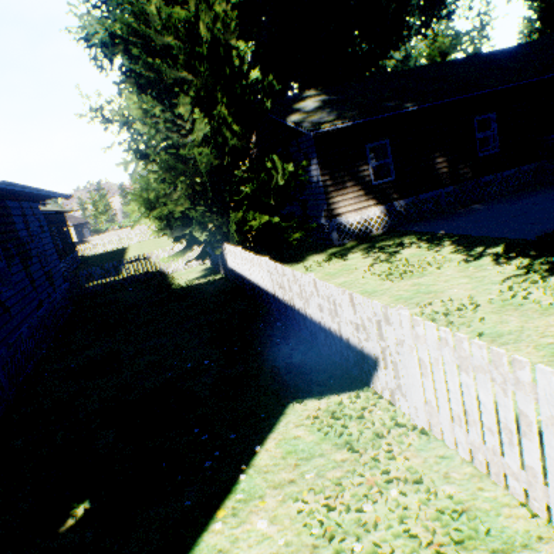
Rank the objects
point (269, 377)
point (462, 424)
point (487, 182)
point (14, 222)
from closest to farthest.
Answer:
1. point (462, 424)
2. point (269, 377)
3. point (14, 222)
4. point (487, 182)

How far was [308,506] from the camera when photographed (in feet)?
15.1

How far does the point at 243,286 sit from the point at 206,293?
6.39 feet

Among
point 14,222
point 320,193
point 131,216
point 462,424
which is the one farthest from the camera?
point 320,193

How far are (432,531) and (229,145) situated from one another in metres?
13.2

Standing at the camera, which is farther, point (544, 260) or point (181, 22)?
point (181, 22)

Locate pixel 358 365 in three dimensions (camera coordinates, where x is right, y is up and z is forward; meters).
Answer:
(1.19, -1.33, 6.79)

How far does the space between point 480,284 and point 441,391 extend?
596 cm

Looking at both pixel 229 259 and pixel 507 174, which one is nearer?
pixel 229 259

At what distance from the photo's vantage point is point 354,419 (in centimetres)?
598

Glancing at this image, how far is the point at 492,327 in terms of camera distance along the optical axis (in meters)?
7.82

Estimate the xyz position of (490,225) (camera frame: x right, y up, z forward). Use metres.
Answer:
(7.04, 1.69, 15.58)

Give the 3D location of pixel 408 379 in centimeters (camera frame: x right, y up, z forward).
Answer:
(153, -122, 541)

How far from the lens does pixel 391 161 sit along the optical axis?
1869cm

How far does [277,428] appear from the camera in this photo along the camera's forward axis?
20.3ft

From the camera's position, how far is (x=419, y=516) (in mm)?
4203

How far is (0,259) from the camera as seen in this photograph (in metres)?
11.5

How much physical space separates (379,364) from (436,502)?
6.50ft

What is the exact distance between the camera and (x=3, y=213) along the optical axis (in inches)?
503

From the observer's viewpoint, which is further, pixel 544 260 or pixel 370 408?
pixel 544 260

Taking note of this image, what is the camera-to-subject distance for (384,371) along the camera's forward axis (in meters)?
6.05

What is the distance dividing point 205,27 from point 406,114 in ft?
28.6

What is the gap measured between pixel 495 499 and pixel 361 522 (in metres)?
1.23
